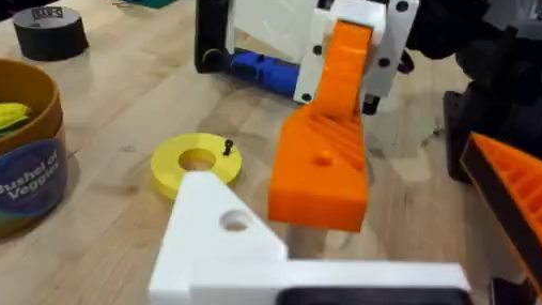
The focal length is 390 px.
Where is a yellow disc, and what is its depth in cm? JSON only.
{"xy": [197, 161], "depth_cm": 40.4}
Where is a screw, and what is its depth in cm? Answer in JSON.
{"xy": [229, 147], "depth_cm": 39.8}
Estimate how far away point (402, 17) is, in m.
0.259
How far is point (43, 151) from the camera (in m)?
0.295
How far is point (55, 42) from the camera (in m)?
0.532
